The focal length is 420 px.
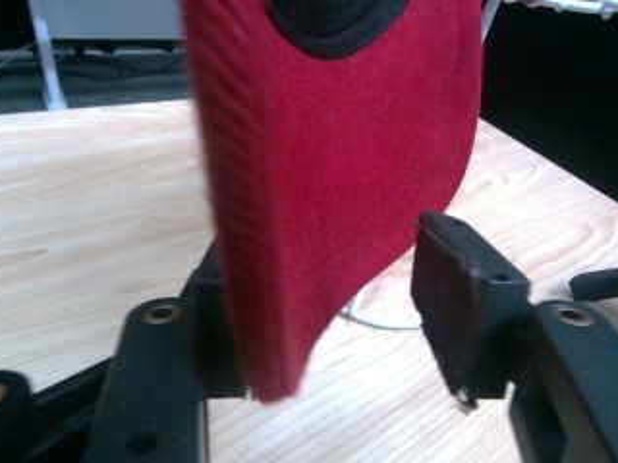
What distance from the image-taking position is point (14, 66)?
1.661 m

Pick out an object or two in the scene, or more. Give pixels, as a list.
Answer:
- brim (338, 145)

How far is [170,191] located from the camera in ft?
1.137

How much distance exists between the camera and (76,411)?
6.2 cm

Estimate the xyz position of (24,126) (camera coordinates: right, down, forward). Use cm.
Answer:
(-25.9, -9.6, 37.5)

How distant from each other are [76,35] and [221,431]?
1610 mm

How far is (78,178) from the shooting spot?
0.336 m

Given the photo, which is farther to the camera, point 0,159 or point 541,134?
point 541,134

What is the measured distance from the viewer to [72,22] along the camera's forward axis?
53.98 inches

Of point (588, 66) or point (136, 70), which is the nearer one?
point (588, 66)

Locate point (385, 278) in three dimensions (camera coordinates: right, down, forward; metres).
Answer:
(0.058, 0.036, 0.322)

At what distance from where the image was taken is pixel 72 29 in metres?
1.390

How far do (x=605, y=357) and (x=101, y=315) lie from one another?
0.828 feet

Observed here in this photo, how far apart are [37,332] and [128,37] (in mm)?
1555

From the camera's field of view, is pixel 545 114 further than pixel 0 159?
Yes

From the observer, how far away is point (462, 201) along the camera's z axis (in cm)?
42.5

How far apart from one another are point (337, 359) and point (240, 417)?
6.9 cm

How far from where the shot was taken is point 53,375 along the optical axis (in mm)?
216
